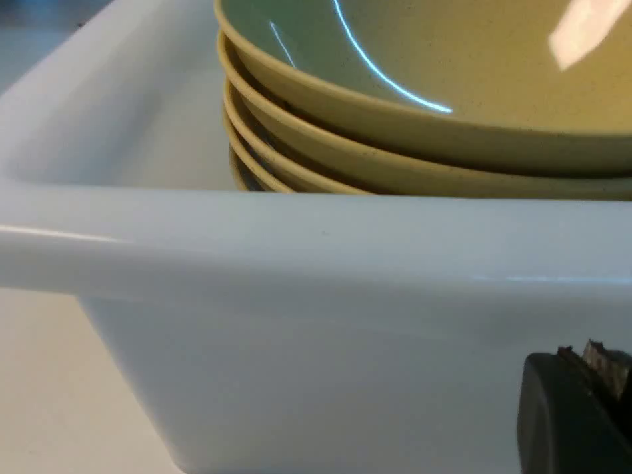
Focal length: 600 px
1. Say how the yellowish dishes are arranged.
stacked
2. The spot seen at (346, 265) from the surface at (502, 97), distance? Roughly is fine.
9 in
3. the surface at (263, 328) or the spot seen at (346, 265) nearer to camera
the spot seen at (346, 265)
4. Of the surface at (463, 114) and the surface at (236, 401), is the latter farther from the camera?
no
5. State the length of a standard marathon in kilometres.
A standard marathon is about 42.2 kilometres long.
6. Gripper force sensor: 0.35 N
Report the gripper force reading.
The gripper force reading is 0.35 N.
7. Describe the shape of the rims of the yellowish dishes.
round
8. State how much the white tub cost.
can't tell from a photo
